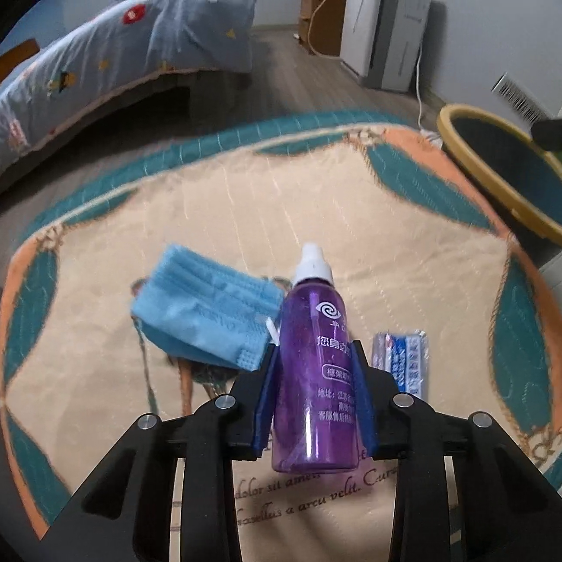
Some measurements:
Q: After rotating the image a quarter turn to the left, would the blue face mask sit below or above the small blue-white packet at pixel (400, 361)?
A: below
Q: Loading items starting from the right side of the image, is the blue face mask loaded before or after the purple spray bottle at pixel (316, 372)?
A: after
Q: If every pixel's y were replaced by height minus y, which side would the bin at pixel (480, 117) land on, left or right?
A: right
